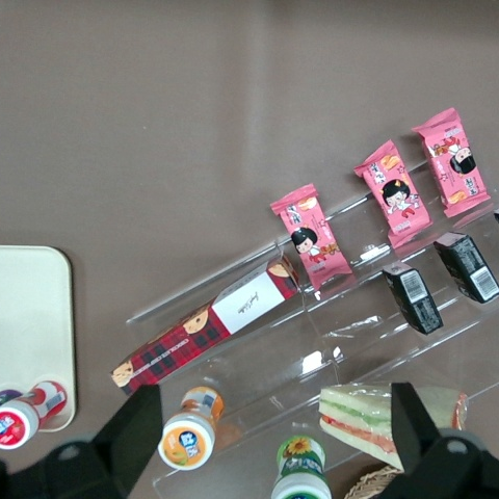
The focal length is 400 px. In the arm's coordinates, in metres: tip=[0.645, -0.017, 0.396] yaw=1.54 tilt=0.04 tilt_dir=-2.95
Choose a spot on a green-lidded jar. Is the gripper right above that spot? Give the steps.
Green-lidded jar: pixel (301, 456)
Where the gripper would land: (302, 263)
Error right in the image ≈ 0.000 m
Error up in the image ≈ -0.171 m
Image right, in the arm's axes = (cos(yaw), sin(yaw)) = (cos(1.54), sin(1.54)) = (0.031, 1.000)
Image up, in the arm's axes = (-sin(yaw), cos(yaw)) = (-1.000, 0.031)
Move = error right · image right + error up · image up = 0.000 · (0.031, 1.000) + (-0.171) · (-1.000, 0.031) = (0.171, -0.005) m
Goal = tip + move = (0.645, -0.017) + (0.171, -0.005) = (0.816, -0.022) m
Distance to move = √(0.171² + (-0.005)²) = 0.171 m
Lined up (within 0.02 m)? 0.171 ≥ 0.02, so no
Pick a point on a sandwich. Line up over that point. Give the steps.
Sandwich: pixel (355, 411)
Where the gripper would land: (302, 263)
Error right in the image ≈ 0.053 m
Error up in the image ≈ -0.123 m
Image right, in the arm's axes = (cos(yaw), sin(yaw)) = (cos(1.54), sin(1.54)) = (0.031, 1.000)
Image up, in the arm's axes = (-sin(yaw), cos(yaw)) = (-1.000, 0.031)
Move = error right · image right + error up · image up = 0.053 · (0.031, 1.000) + (-0.123) · (-1.000, 0.031) = (0.125, 0.049) m
Goal = tip + move = (0.645, -0.017) + (0.125, 0.049) = (0.770, 0.032) m
Distance to move = √(0.125² + 0.049²) = 0.134 m
Lined up already (within 0.02 m)? 0.134 ≥ 0.02, so no
